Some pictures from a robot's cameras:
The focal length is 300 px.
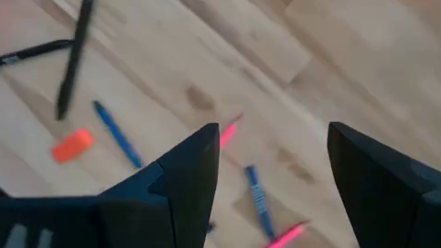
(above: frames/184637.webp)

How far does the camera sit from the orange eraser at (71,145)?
33 centimetres
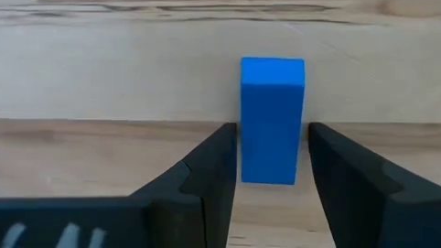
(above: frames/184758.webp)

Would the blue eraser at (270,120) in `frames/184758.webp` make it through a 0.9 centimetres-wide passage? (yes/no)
no
